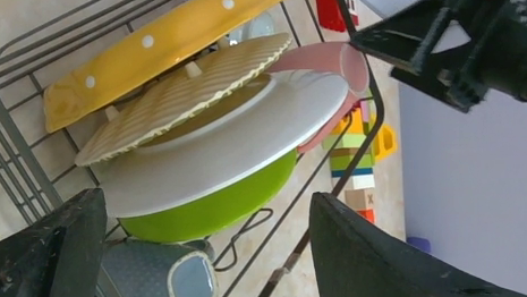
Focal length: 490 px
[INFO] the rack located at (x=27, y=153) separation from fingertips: 13 cm
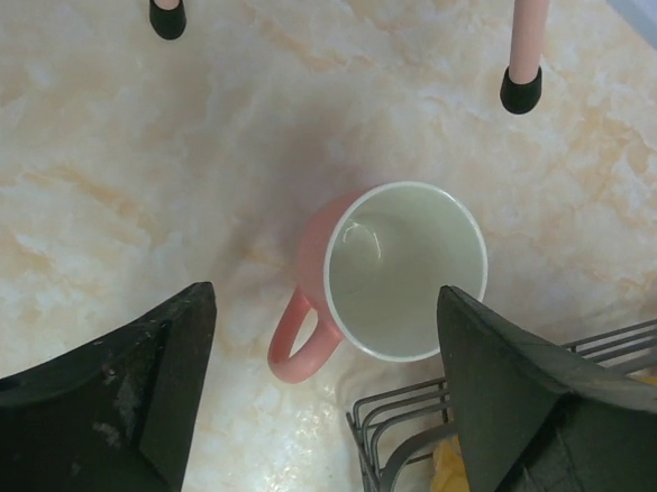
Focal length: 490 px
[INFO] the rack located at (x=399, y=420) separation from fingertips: 21 cm
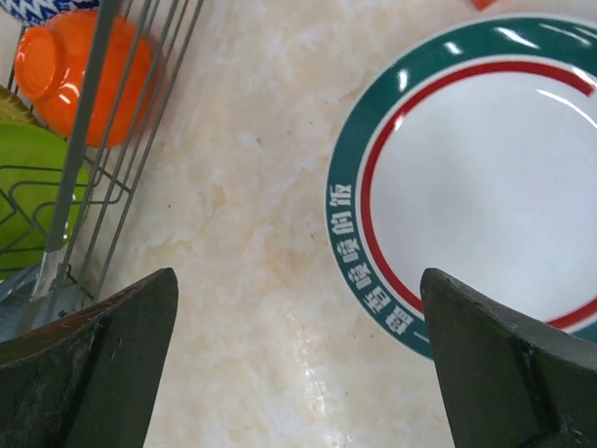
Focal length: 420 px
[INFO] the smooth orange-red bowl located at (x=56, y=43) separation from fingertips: 27 cm
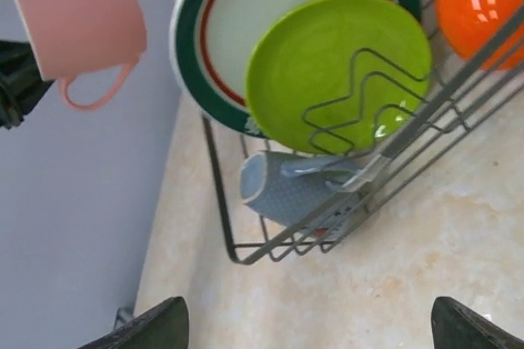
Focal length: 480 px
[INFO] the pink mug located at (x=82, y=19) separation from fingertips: 42 cm
